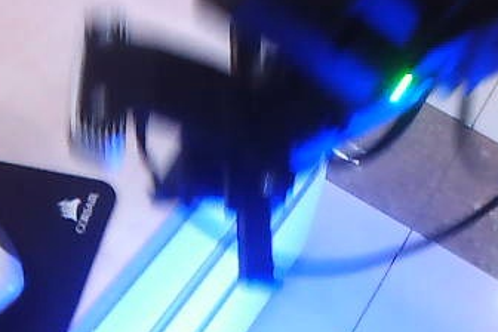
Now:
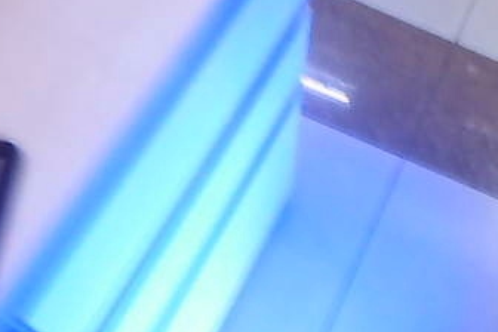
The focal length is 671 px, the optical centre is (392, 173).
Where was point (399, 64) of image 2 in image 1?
[417, 142]
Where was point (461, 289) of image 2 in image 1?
out of view
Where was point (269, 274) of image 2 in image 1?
[273, 326]
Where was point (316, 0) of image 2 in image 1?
hidden
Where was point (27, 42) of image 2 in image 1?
hidden
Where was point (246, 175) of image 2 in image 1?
hidden
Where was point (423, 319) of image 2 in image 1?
out of view
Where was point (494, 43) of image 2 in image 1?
out of view
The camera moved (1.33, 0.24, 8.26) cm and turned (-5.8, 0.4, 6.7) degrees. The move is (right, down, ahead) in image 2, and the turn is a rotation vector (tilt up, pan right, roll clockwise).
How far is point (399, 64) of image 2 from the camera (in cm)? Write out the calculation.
Match in image 1: (417, 142)
Lens distortion: small
Corrected for the turn = (417, 142) rotated by (5.8, -0.4, -6.7) degrees = (405, 71)
Disparity in y = 71 − 64 = 7 px, too small to triangulate
Estimated depth ≈ 136.5 cm
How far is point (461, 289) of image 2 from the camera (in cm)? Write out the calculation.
Match in image 1: out of view, so can't triangulate
Estimated depth ≈ 117.7 cm
